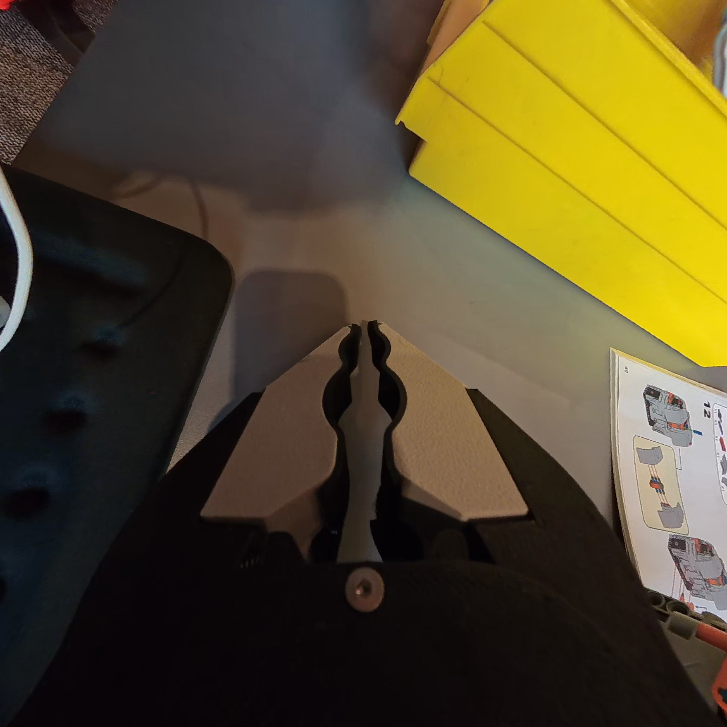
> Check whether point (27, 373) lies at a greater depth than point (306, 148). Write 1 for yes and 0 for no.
0
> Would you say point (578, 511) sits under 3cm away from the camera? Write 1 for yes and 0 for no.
0
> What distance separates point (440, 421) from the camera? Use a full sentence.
Point (440, 421) lies at roughly 8.5cm from the camera.
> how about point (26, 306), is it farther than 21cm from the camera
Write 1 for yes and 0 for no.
0
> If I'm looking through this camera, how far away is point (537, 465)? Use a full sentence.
The depth of point (537, 465) is 7.3cm.
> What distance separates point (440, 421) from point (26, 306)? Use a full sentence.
The segment joining point (440, 421) and point (26, 306) has a length of 12.3cm.
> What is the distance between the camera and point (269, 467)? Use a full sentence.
Point (269, 467) appears at a camera distance of 7.5cm.
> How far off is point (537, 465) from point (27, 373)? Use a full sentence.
The Euclidean distance from point (27, 373) to point (537, 465) measures 13.7cm.
